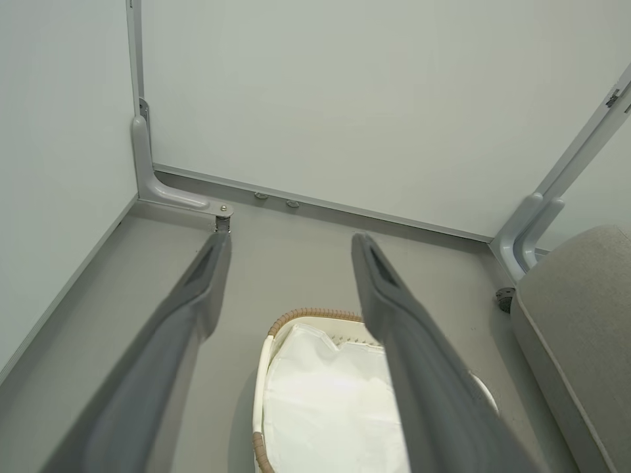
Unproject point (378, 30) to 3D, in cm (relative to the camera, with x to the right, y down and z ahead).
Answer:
(11.9, -38.9, 59.9)

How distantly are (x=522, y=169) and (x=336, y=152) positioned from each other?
44.7cm

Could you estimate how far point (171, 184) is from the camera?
81.8 centimetres

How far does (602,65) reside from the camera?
0.653 metres

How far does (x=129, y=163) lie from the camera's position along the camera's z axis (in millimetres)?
596

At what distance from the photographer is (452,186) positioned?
32.52 inches

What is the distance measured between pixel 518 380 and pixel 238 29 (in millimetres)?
889

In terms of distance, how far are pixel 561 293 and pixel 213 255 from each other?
0.704 meters

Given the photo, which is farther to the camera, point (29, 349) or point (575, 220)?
point (575, 220)

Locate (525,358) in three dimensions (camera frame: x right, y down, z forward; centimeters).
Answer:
(42.7, 24.8, 69.1)

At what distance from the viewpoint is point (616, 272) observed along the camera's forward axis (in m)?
0.538

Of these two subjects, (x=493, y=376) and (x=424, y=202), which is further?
(x=424, y=202)

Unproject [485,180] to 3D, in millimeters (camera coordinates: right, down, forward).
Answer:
(413, -136, 816)

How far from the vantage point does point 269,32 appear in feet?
1.939

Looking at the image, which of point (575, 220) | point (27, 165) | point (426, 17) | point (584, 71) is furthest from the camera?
point (575, 220)

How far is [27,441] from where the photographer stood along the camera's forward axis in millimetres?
379

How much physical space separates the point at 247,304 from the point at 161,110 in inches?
18.52

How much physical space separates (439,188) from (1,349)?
882mm

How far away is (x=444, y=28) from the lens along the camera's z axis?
0.603 m

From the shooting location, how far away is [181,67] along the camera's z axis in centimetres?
62.2

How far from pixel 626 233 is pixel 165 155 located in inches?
36.55

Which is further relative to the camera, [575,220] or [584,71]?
[575,220]

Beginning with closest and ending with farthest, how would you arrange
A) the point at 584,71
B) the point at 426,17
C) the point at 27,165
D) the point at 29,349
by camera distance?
the point at 27,165, the point at 29,349, the point at 426,17, the point at 584,71
